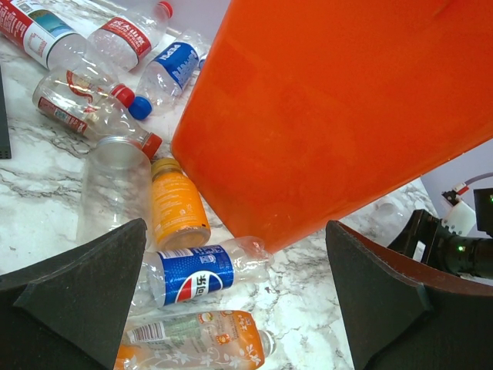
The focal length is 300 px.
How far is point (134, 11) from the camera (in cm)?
55.4
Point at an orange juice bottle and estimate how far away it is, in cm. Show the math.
Position in the image: (178, 204)
Endpoints: (150, 206), (201, 199)
Apparent size = sqrt((201 - 150)^2 + (206 - 199)^2) = 51 px
Physical size ≈ 5.8 cm
Distance = focal length * physical size / apparent size = 300 * 5.8 / 51 = 34.1 cm
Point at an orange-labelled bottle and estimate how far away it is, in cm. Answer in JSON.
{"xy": [193, 340], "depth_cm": 29.6}
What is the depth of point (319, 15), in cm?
23.3
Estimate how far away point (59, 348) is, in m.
0.081
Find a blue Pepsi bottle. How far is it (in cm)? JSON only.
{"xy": [193, 275], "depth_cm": 30.8}
